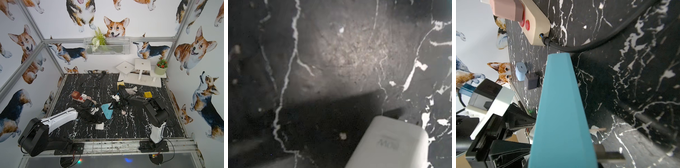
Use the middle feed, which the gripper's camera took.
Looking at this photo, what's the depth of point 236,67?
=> ~3.6 inches
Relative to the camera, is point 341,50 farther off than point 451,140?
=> nope
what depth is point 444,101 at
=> ~5.8 inches
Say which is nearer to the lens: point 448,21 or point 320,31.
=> point 320,31
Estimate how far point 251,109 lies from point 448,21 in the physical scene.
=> ~4.1 inches
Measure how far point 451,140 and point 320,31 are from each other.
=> ~5.3 inches
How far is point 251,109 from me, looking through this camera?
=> ~3.9 inches
